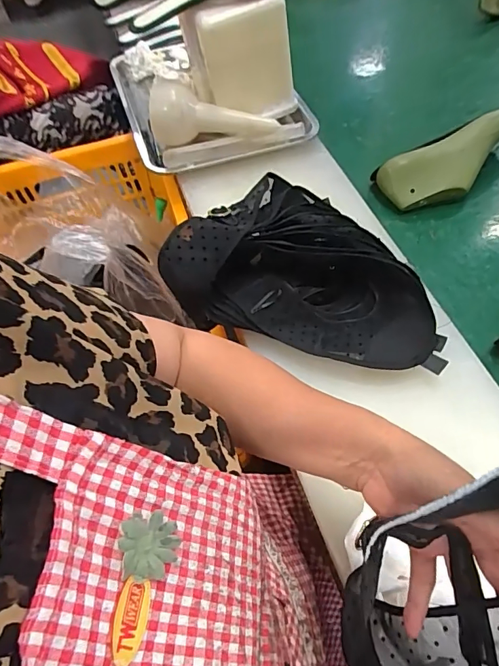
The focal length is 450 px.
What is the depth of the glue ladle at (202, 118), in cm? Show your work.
Edges: (152, 133), (301, 123)
Physical size ~ 23.9 cm
Size in the image = sqrt((301 - 152)**2 + (133 - 123)**2) = 149 px
Distance = focal length * physical size / size in the image = 450 * 23.9 / 149 = 72.2 cm
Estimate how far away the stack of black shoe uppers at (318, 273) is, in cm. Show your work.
Edges: (159, 271), (444, 339)
Physical size ~ 35.7 cm
Size in the image = sqrt((444 - 159)**2 + (339 - 271)**2) = 293 px
Distance = focal length * physical size / size in the image = 450 * 35.7 / 293 = 54.8 cm
